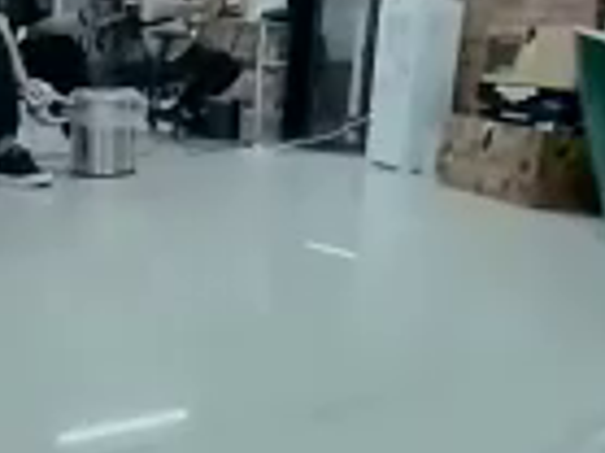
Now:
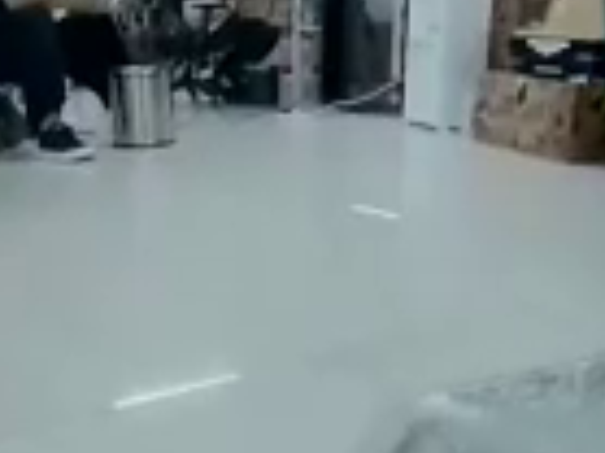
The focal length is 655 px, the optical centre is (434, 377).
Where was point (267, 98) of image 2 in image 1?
[228, 131]
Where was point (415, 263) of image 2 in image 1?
[390, 311]
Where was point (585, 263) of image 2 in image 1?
[550, 311]
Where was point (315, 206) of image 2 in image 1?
[283, 247]
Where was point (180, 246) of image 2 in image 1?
[145, 284]
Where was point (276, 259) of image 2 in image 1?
[246, 302]
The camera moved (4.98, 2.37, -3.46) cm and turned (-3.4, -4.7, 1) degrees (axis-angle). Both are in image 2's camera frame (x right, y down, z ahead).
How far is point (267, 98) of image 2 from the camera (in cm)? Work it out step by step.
Same point in image 1: (228, 131)
Lens distortion: too large to triangulate
Depth by eye ~ 374.5 cm
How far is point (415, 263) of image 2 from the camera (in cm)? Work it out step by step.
Same point in image 1: (390, 311)
Lens distortion: small
With the camera's turn undone = (390, 311) rotated by (3.4, 4.7, -1) degrees = (442, 272)
Parallax in x = 442 - 415 = 27 px
Pixels from centre = 442 - 434 = 8 px
Depth = (focal length * move right - pixels from centre * move ahead) / parallax = (655 * 4.98 - 8 * (-3.46)) / 27 = (3261.9 - (-27.68)) / 27 = 3289.58 / 27 = 121.8 cm
